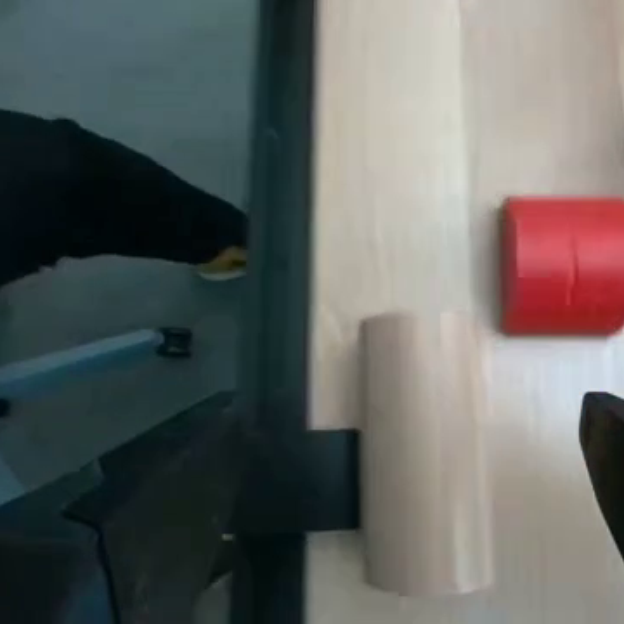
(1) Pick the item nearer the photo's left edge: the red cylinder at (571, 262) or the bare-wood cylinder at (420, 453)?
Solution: The bare-wood cylinder
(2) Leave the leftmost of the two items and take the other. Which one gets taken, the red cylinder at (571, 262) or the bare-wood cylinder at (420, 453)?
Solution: The red cylinder
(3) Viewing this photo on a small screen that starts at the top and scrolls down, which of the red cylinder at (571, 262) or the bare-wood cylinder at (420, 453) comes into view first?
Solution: The red cylinder
